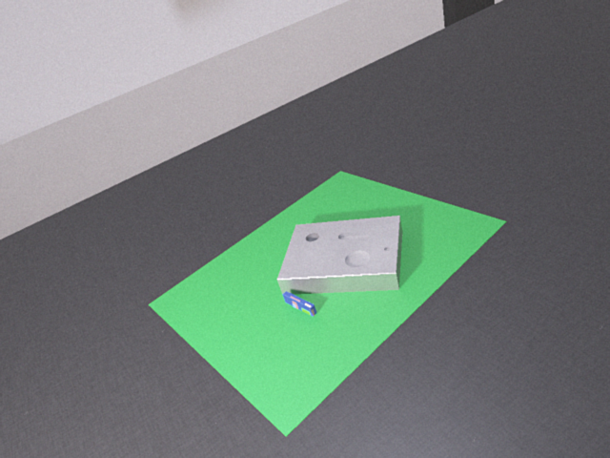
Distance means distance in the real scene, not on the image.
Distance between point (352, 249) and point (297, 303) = 10.2 cm
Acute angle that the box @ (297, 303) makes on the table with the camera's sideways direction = 43 deg
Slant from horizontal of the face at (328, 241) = 0 deg
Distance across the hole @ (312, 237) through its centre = 2.0 cm
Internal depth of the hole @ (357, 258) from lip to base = 0.4 cm
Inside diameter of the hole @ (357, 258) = 3.2 cm
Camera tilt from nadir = 56 deg
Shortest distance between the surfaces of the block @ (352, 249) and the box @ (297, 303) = 0.9 cm
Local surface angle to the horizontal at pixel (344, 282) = 90 deg
